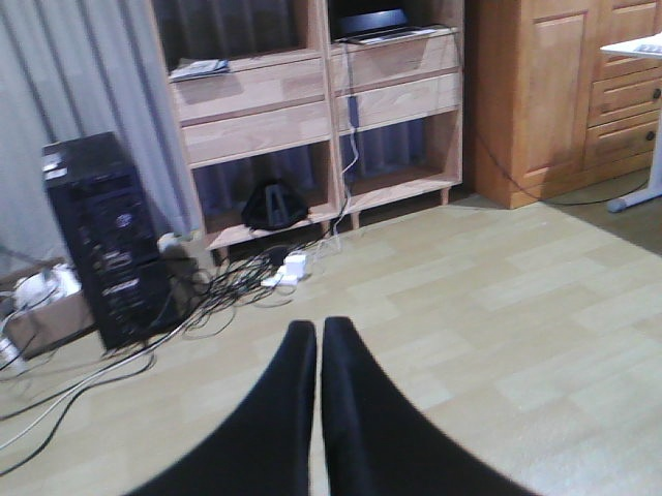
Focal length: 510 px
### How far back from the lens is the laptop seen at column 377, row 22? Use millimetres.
2077 millimetres

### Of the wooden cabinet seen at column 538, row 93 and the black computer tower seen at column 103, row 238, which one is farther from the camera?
the wooden cabinet

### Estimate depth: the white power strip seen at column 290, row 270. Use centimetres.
194.5 centimetres

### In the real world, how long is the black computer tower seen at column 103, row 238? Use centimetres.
73.9 centimetres

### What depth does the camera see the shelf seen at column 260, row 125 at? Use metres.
1.900 metres

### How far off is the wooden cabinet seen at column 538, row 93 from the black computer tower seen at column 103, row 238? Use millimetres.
1712 millimetres

